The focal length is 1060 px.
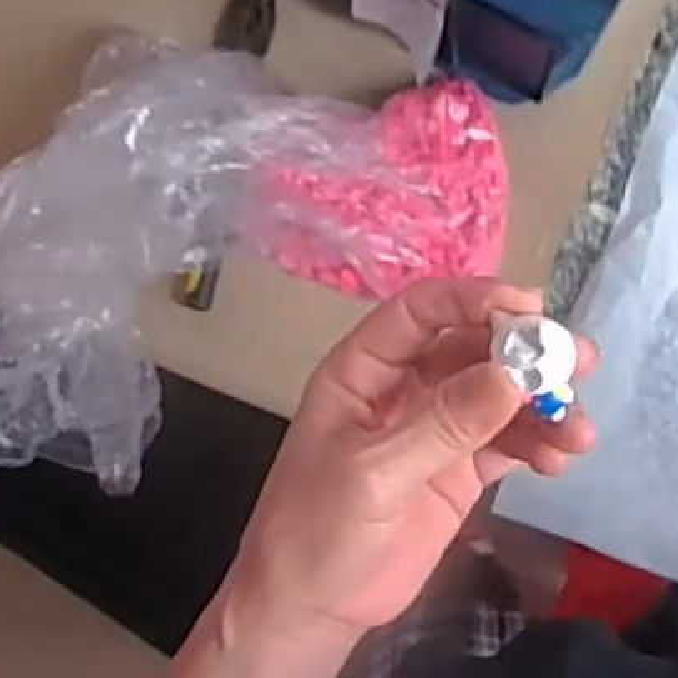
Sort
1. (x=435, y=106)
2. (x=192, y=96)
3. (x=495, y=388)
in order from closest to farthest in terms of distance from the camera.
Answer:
(x=495, y=388) → (x=192, y=96) → (x=435, y=106)

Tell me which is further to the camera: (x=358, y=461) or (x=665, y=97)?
(x=665, y=97)

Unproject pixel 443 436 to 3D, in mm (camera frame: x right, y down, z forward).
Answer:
(31, 29, 310)

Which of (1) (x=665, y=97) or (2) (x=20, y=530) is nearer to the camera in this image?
(1) (x=665, y=97)

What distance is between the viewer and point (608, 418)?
609mm

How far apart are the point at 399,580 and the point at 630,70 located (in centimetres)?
39.4

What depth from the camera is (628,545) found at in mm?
596

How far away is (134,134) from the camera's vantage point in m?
0.502

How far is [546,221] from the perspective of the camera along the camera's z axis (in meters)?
0.634

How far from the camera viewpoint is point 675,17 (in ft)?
2.051

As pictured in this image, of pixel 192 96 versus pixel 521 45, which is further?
pixel 521 45

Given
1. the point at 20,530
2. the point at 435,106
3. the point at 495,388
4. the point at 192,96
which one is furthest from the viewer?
the point at 20,530

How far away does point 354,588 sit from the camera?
0.325 metres

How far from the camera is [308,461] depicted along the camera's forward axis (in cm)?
32.3

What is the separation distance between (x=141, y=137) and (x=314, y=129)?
88 millimetres

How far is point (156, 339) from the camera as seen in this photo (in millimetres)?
636

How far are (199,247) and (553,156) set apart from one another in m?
0.213

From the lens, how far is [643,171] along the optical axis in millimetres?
610

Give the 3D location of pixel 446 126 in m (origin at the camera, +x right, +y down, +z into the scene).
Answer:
(0.059, -0.115, 0.597)

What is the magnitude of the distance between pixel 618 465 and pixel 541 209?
0.156 metres

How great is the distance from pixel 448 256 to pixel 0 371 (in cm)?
24.8

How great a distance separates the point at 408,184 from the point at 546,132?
0.360 ft

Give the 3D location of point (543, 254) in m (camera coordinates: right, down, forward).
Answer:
(0.120, -0.048, 0.631)
